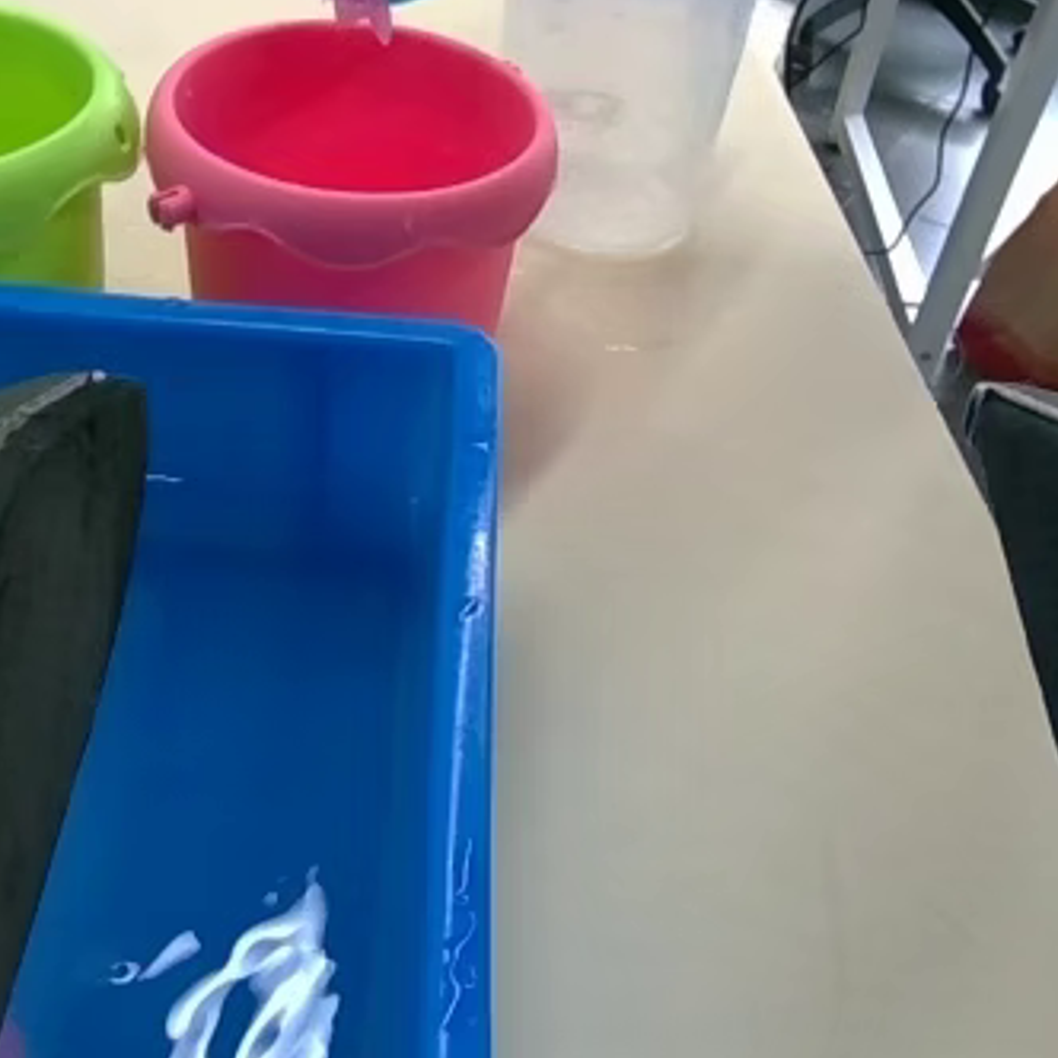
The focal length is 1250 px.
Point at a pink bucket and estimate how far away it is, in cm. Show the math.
Pixel: (390, 199)
Edges: (148, 146), (550, 191)
Span in pixels = sqrt((550 - 148)^2 + (191 - 146)^2) = 405 px
True span ≈ 10.3 cm
Depth = focal length * true span / span in pixels = 1250 * 10.3 / 405 = 31.8 cm
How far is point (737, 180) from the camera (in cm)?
52.9
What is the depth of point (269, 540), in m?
0.307
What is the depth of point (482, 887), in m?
0.184
